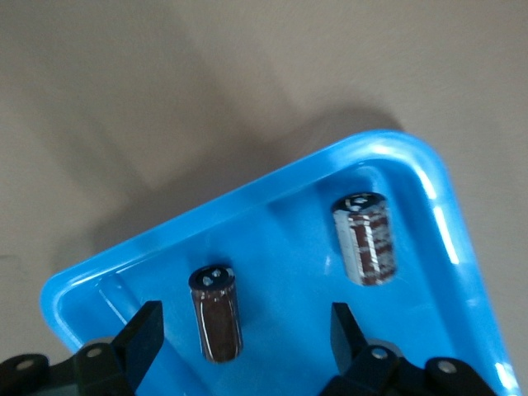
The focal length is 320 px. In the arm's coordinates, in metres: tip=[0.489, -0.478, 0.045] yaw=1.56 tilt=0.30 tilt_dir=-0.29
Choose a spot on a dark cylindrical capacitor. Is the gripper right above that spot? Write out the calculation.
Dark cylindrical capacitor: at (213, 292)
Going straight down, the gripper lands at: (257, 267)
Error right in the picture ≈ -0.024 m
Error up in the picture ≈ -0.002 m
Picture right, in the arm's axes = (cos(yaw), sin(yaw)) = (cos(1.56), sin(1.56)) = (0.011, 1.000)
Picture up, in the arm's axes = (-sin(yaw), cos(yaw)) = (-1.000, 0.011)
Move = error right × picture right + error up × picture up = -0.024 × (0.011, 1.000) + (-0.002) × (-1.000, 0.011) = (0.002, -0.024) m
Target = tip + move = (0.489, -0.478) + (0.002, -0.024) = (0.491, -0.502) m
Length of the move = √(0.002² + (-0.024)²) = 0.024 m
Lined up (within 0.02 m)? 0.024 ≥ 0.02, so no
